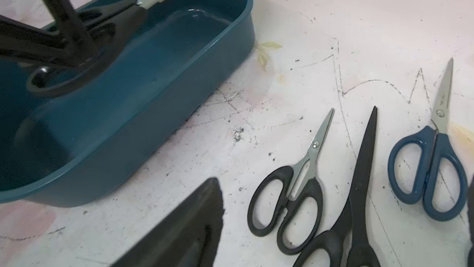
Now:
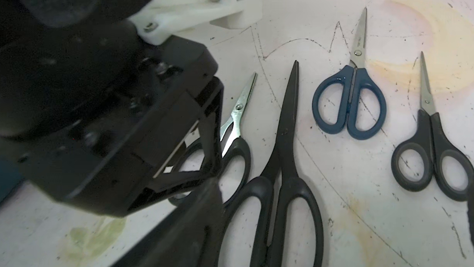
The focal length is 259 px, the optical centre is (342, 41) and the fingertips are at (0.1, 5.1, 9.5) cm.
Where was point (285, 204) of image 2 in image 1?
out of view
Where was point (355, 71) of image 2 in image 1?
[436, 136]
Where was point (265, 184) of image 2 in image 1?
[335, 240]
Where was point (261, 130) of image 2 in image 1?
[334, 174]
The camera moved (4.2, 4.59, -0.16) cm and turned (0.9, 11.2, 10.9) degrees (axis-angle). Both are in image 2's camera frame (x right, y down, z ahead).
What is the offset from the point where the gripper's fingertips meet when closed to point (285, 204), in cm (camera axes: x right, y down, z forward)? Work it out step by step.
Same point in image 1: out of view, so can't triangulate
Estimated depth ≈ 18.4 cm
Right of the camera ≈ -4.0 cm
Down from the camera ≈ 10.8 cm
From the fingertips = (right, down, depth) - fingertips = (-4.0, 10.8, 18.4) - (0.1, 5.1, 9.5) = (-4.1, 5.7, 8.9) cm
Between the fingers? no
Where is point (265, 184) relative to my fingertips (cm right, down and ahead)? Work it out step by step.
Same point in image 1: (335, 240)
Lens distortion: small
Without the rotation = (335, 240) rotated by (-0.9, -11.2, -10.9) degrees = (323, 251)
Shift in y = 251 - 184 = 67 px
Pixels from centre = 251 - 41 = 210 px
Depth = (focal length * move down - pixels from centre * move ahead) / shift = (259 * 4.59 - 210 * (-0.16)) / 67 = (1188.81 - (-33.6)) / 67 = 1222.41 / 67 = 18.2 cm
Right of the camera ≈ -5.4 cm
Down from the camera ≈ 9.4 cm
From the fingertips = (right, down, depth) - fingertips = (-5.4, 9.4, 18.2) - (0.1, 5.1, 9.5) = (-5.5, 4.3, 8.7) cm
Between the fingers? no
